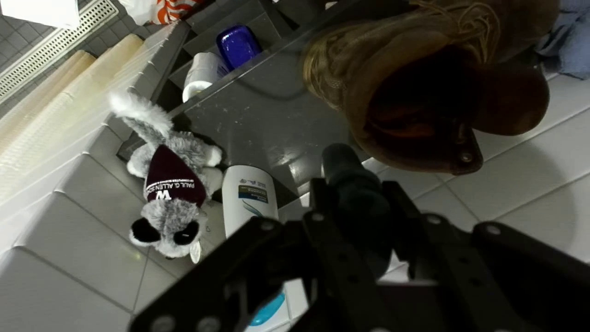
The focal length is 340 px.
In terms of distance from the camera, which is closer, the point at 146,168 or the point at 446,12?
the point at 446,12

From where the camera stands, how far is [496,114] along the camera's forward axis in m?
0.27

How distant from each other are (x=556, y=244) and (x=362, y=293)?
300mm

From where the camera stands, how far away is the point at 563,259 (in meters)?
0.10

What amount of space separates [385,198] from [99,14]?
1275 mm

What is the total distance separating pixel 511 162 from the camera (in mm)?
370

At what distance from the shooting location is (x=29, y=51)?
1117 millimetres

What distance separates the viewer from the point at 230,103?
42.3 cm

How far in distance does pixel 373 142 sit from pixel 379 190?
127mm

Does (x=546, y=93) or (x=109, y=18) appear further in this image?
(x=109, y=18)

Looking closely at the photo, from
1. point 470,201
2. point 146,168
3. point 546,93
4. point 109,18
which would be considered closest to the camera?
point 546,93

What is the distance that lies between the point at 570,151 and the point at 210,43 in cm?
81.3

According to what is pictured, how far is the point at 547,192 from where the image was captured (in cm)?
32.6

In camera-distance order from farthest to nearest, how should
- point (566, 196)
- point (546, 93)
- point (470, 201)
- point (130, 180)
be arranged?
point (130, 180) → point (470, 201) → point (566, 196) → point (546, 93)

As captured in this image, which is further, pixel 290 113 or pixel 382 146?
pixel 290 113

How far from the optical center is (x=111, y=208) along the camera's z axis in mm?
380

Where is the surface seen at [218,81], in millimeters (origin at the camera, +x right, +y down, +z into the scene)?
(-99, -109, 436)

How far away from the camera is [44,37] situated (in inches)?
43.53

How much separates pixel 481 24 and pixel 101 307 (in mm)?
419

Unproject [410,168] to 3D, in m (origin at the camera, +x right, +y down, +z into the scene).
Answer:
(0.098, 0.002, 0.290)

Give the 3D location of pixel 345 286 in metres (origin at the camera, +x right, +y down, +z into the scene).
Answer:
(0.013, 0.030, 0.084)

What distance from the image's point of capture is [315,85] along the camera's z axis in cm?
37.0

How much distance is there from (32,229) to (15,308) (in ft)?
0.22
